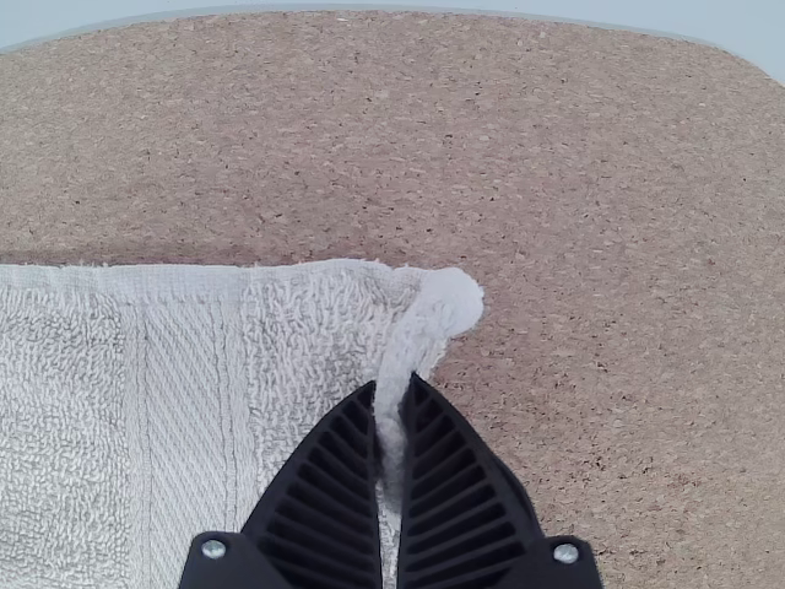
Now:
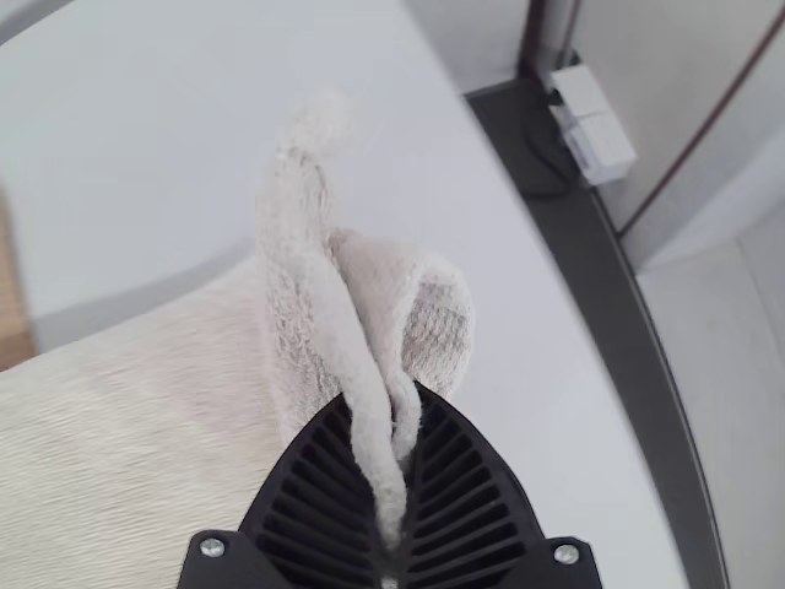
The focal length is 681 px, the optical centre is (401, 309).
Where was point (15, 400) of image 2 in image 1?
out of view
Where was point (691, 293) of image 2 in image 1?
out of view
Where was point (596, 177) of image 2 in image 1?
out of view
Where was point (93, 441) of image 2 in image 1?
out of view
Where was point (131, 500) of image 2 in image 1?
out of view
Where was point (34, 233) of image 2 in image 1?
out of view
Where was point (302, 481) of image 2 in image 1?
on the gripper
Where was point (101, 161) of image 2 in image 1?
out of view
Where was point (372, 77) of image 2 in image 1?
out of view
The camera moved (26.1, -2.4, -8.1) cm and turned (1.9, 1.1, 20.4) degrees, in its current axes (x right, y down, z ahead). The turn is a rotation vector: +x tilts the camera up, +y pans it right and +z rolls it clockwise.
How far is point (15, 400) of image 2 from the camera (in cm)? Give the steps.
Same point in image 1: out of view, so can't triangulate
Estimated depth ≈ 20.9 cm
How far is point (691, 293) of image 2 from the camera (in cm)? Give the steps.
Same point in image 1: out of view, so can't triangulate
Estimated depth ≈ 90.2 cm
